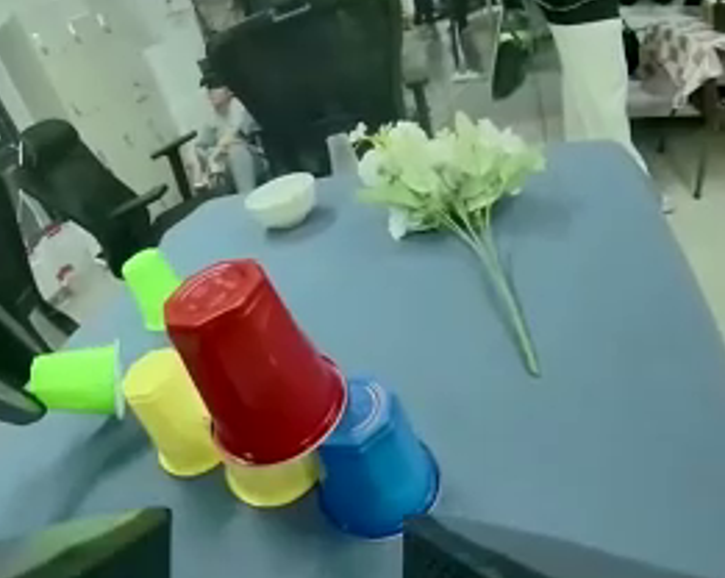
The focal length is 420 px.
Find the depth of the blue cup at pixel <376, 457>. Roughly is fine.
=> The estimated depth of the blue cup at pixel <376, 457> from the camera is 0.19 m.
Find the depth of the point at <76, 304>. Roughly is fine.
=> The estimated depth of the point at <76, 304> from the camera is 2.36 m.
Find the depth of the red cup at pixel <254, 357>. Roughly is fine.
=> The estimated depth of the red cup at pixel <254, 357> from the camera is 0.16 m.
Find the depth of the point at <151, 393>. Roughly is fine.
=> The estimated depth of the point at <151, 393> from the camera is 0.25 m.
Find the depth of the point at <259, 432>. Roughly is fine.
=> The estimated depth of the point at <259, 432> from the camera is 0.18 m.
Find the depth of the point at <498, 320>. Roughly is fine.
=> The estimated depth of the point at <498, 320> from the camera is 0.34 m.
